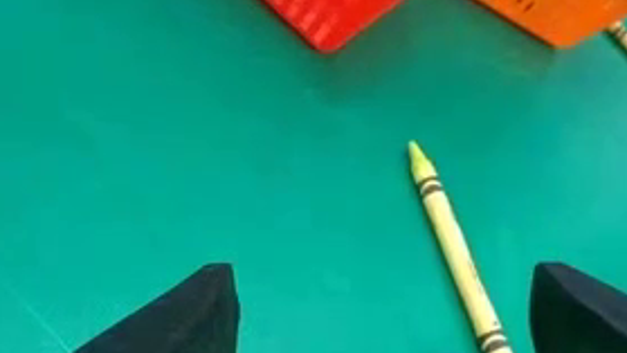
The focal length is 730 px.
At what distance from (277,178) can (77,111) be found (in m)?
0.064

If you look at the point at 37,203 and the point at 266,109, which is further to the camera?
the point at 266,109

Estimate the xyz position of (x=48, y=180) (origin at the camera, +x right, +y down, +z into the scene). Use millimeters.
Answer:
(-68, 1, 188)

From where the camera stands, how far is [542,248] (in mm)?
287

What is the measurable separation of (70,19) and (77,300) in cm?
9.1

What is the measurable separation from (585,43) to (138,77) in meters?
0.289

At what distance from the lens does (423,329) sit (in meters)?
0.231

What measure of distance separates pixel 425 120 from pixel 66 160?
0.148 m

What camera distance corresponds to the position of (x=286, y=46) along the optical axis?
269mm

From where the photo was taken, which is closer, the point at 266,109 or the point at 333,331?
the point at 333,331

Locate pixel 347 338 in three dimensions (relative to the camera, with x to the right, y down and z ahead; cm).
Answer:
(1.0, 4.7, 21.3)

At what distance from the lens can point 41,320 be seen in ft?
0.552

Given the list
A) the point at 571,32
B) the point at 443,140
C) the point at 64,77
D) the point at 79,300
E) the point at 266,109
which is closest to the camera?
the point at 79,300

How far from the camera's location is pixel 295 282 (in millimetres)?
214

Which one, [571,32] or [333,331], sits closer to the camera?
[333,331]

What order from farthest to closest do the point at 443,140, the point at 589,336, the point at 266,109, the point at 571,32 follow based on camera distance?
the point at 571,32
the point at 443,140
the point at 266,109
the point at 589,336

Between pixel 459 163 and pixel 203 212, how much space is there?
12.0 cm

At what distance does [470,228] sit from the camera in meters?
0.271

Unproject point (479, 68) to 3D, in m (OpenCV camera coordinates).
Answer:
(0.077, -0.050, 0.336)

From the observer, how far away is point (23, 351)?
0.162m

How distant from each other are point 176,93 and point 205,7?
0.044 m

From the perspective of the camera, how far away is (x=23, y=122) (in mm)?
193

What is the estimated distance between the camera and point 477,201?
281 mm
